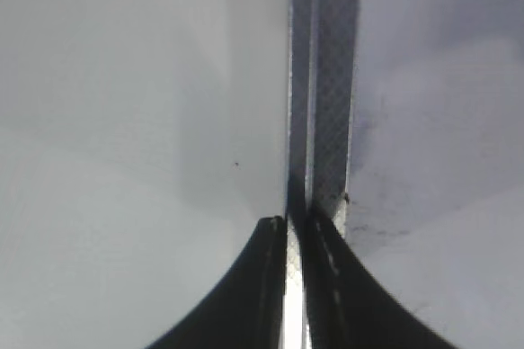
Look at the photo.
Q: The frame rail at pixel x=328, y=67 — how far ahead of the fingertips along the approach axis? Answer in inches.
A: Roughly 1 in.
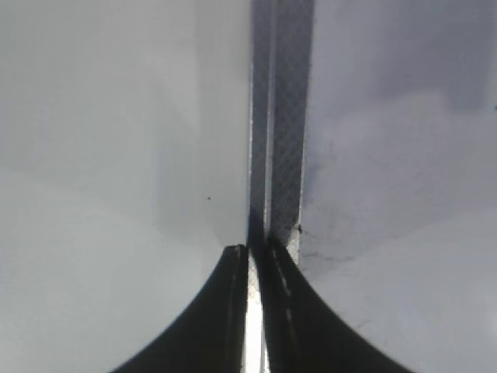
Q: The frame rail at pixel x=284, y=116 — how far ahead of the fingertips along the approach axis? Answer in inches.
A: Roughly 1 in.
